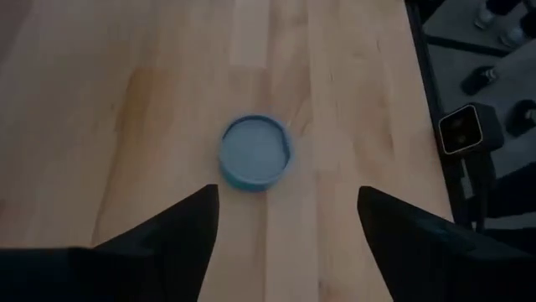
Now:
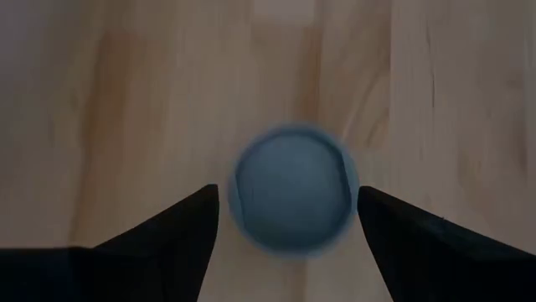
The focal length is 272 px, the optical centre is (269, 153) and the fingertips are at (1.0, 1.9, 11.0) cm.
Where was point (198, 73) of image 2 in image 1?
[196, 91]
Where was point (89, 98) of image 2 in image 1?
[123, 105]
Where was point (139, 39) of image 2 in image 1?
[159, 71]
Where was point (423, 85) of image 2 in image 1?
[331, 105]
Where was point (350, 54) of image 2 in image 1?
[287, 85]
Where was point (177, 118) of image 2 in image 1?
[182, 116]
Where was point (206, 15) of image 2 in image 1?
[202, 60]
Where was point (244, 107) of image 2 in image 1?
[224, 111]
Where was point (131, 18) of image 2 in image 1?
[154, 59]
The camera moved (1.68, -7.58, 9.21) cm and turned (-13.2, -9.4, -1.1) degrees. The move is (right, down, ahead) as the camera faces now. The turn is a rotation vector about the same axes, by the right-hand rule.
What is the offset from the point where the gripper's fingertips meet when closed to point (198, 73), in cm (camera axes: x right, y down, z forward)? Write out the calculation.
Same point in image 1: (196, 91)
Lens distortion: small
Without the rotation = (196, 91) rotated by (13.2, 9.4, 1.1) degrees = (240, 22)
Shift in y = 22 − 73 = -51 px
Pixels from centre = 22 − 153 = -131 px
Depth = (focal length × move down − pixels from centre × move ahead) / shift = (272 × (-7.58) − (-131) × 9.21) / (-51) = (-2061.76 − (-1206.51)) / (-51) = -855.25 / (-51) = 16.8 cm
Right of the camera = (x − centre x) × depth / focal length = (198 − 269) × 16.8 / 272 = -4.4 cm
Down from the camera = (y − centre y) × depth / focal length = (73 − 153) × 16.8 / 272 = -4.9 cm
From the fingertips = (right, down, depth) − fingertips = (-4.4, -4.9, 16.8) − (1.0, 1.9, 11.0) = (-5.4, -6.8, 5.8) cm
Between the fingers? no
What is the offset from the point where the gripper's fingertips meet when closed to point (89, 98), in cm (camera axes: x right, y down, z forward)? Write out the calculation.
Same point in image 1: (123, 105)
Lens distortion: small
Without the rotation = (123, 105) rotated by (13.2, 9.4, 1.1) degrees = (170, 40)
Shift in x = 170 − 89 = 81 px
Pixels from centre = 170 − 269 = -99 px
Depth = (focal length × move right − pixels from centre × move ahead) / shift = (272 × 1.68 − (-99) × 9.21) / 81 = (456.96 − (-911.79)) / 81 = 1368.75 / 81 = 16.9 cm
Right of the camera ≈ -11.4 cm
Down from the camera ≈ -3.5 cm
From the fingertips = (right, down, depth) − fingertips = (-11.4, -3.5, 16.9) − (1.0, 1.9, 11.0) = (-12.4, -5.4, 5.9) cm
Between the fingers? no
